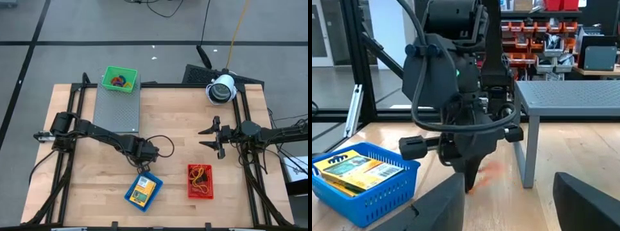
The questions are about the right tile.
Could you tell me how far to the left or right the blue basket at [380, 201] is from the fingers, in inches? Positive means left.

5.8

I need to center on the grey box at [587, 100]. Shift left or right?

right

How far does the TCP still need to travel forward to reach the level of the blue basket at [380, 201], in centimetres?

19.8

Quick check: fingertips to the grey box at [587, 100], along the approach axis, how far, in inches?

11.5

